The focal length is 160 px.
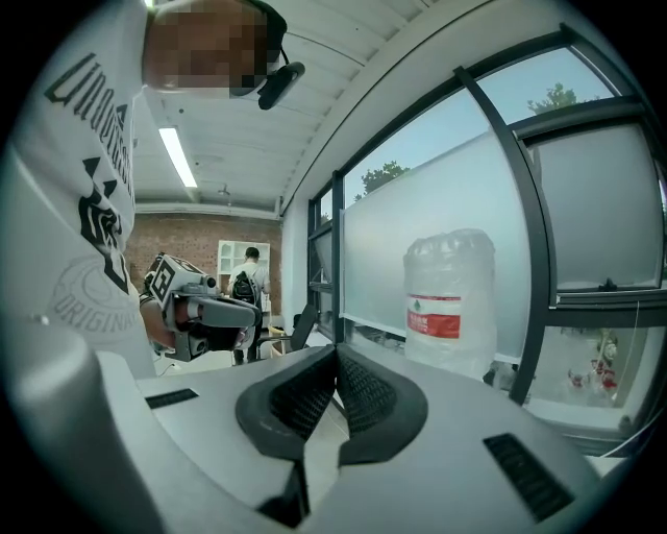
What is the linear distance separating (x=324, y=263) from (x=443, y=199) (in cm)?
170.5

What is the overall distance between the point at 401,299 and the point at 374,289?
0.309m

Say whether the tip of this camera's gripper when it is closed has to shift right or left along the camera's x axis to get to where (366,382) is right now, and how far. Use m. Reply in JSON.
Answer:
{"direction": "right", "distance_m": 0.022}

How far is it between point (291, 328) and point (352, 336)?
4.133 ft

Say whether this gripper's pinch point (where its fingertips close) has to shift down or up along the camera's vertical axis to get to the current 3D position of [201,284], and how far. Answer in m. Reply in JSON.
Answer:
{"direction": "up", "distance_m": 0.025}

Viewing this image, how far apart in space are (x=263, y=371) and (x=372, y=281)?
4.618 feet

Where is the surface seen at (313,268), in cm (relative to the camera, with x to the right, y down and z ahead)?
(-38.2, 0.5, 263.2)

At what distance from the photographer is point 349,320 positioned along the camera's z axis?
5.986 ft

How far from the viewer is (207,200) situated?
2.611m

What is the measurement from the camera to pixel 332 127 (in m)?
1.301

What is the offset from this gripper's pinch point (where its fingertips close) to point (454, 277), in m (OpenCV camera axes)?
(0.281, -0.031, 0.205)

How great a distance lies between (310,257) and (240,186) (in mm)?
1903

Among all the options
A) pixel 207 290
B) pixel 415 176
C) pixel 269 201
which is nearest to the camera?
pixel 207 290

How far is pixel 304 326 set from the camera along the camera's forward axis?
3.916 feet

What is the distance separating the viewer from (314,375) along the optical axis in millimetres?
77

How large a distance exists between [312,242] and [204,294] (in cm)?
249.2

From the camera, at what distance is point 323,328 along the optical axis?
2.313 m

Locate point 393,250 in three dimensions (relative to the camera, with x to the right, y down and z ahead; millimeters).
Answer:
(459, -139, 1206)

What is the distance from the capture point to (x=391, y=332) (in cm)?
118.1

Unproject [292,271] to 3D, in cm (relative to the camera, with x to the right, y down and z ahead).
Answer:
(-73.4, 5.8, 260.0)

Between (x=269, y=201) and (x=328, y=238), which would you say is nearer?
(x=328, y=238)

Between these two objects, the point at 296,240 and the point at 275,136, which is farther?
the point at 296,240

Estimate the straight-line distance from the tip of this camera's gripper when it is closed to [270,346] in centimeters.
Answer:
201.1

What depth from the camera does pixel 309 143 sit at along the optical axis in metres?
1.709

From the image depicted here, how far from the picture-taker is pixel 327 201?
2370mm

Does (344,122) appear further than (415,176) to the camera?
Yes

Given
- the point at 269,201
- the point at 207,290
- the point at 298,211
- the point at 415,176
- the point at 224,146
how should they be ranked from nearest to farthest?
the point at 207,290, the point at 415,176, the point at 224,146, the point at 298,211, the point at 269,201
